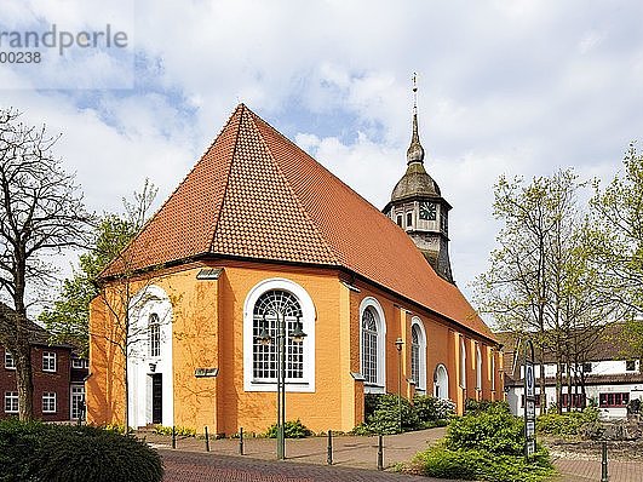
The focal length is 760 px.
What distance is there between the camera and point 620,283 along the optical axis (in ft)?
80.6

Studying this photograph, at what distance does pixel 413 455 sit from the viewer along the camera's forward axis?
20.1m

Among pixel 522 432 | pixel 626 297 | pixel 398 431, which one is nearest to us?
pixel 522 432

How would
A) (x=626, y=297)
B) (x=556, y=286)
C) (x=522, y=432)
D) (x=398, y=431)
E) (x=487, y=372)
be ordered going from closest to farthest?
(x=522, y=432) → (x=626, y=297) → (x=398, y=431) → (x=556, y=286) → (x=487, y=372)

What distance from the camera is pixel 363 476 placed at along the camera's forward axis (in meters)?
15.9

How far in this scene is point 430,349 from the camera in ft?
136

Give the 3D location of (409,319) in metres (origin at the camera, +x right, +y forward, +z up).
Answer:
(4.31, 37.10, -3.81)

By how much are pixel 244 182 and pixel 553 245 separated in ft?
49.1

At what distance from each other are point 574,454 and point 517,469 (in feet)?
24.9

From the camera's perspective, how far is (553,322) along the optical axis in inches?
1373

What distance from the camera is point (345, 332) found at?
29.0 meters

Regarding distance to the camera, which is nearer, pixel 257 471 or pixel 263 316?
pixel 257 471

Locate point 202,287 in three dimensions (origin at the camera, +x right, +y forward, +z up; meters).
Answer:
(-4.22, 27.00, -1.66)

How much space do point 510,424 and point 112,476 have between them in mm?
8801

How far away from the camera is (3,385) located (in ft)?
161

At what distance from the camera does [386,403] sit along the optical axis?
1194 inches

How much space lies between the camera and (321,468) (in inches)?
687

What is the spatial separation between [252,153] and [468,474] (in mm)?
19087

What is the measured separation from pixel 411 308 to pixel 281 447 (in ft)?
65.5

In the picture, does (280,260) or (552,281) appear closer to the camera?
(280,260)

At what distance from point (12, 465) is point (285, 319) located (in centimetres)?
1622

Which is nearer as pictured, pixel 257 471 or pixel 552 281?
pixel 257 471

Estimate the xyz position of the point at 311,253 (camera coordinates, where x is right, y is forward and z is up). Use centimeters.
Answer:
(-37, 2909, -49)
